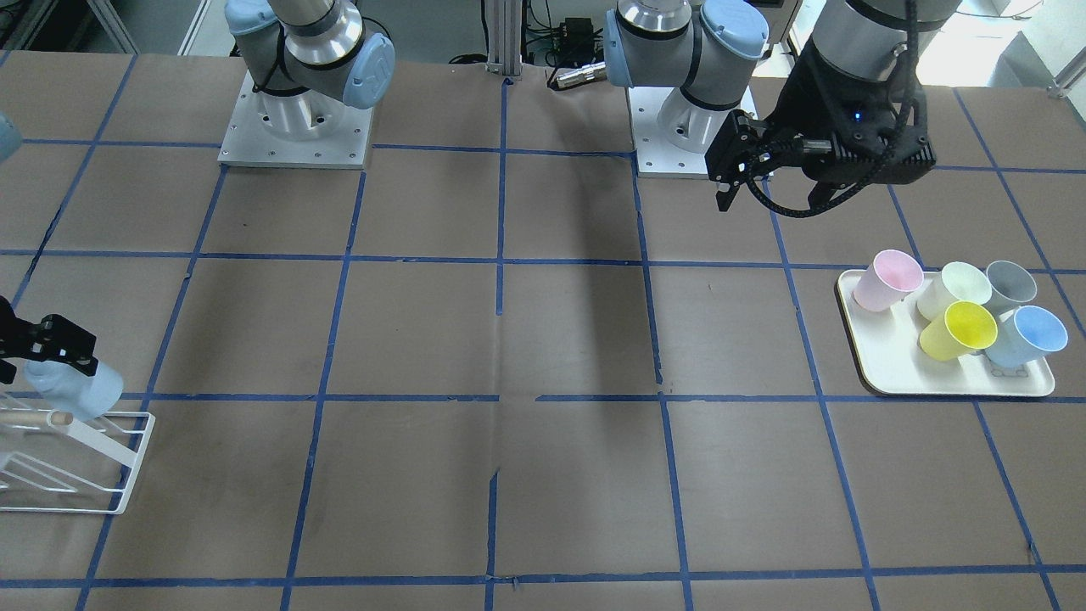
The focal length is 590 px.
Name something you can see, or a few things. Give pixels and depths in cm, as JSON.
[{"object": "pink plastic cup", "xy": [892, 274], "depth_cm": 94.0}, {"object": "blue plastic cup on tray", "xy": [1023, 339], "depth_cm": 86.1}, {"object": "cream plastic tray", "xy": [889, 356], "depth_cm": 91.0}, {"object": "grey plastic cup", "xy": [1012, 287], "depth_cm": 92.5}, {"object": "yellow plastic cup", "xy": [965, 326], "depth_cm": 89.1}, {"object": "pale green plastic cup", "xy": [962, 282], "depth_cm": 92.3}]
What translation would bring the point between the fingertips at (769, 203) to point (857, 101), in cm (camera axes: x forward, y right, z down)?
-15.5, 0.3, -4.3
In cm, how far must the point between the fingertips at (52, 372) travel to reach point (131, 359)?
17.0
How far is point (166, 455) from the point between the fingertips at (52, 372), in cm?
17.4
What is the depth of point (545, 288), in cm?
94.6
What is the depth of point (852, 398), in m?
0.875
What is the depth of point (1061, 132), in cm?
117.6
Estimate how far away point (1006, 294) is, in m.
0.914
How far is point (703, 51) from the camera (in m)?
0.937
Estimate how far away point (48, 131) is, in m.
1.065
